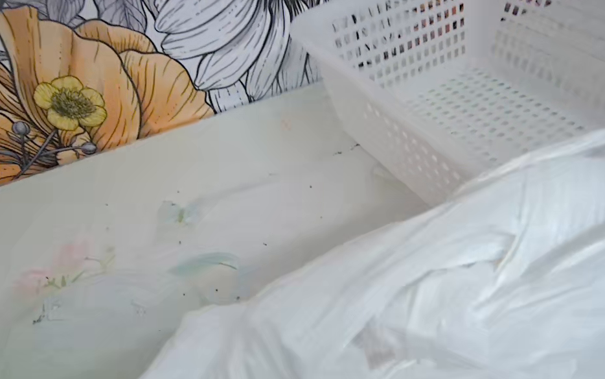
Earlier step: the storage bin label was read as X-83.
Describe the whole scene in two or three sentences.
A white basket with small holes sits at the upper right of a pale surface that has faint coloured smudges and dark specks. Crumpled white material fills the lower right. Behind the surface is a printed pattern of large orange and white flowers.

Judging from the image, how far is the white perforated basket @ column 394, row 72 from the point at column 232, row 2? Answer in a sentence.
I get 0.182 m.

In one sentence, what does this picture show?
A pale, marked surface holds a white perforated basket and a crumpled white sheet-like material, with a floral pattern behind.

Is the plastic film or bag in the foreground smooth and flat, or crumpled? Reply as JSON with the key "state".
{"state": "crumpled"}

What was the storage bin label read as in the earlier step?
The storage bin label was read as X-83.

What's the camera depth reading for the point at column 232, row 2? Tell me briefly.
About 0.477 m from the camera.

Range to the white perforated basket @ column 394, row 72? Tell me briefly.
0.463 m, roughly.

The point at column 68, row 112 — depth? Answer in a sentence.
That's 0.482 m.

